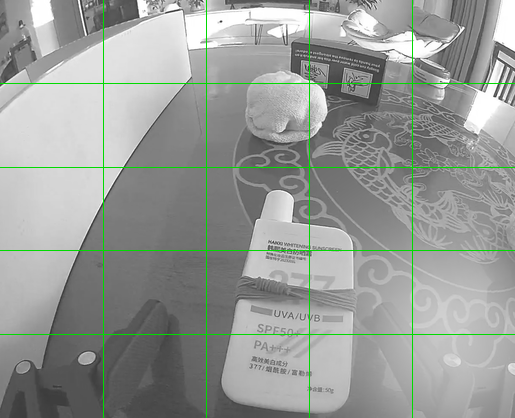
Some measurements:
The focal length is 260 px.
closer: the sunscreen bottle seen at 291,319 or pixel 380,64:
The sunscreen bottle seen at 291,319.
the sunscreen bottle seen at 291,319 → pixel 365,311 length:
4.3 cm.
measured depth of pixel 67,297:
11.9 cm.
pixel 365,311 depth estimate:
11.2 cm.
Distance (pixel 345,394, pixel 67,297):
15.4 cm.
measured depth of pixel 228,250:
13.9 cm.
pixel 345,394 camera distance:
7.3 cm.
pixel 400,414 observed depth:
7.6 cm.
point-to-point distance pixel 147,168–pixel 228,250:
10.3 cm.
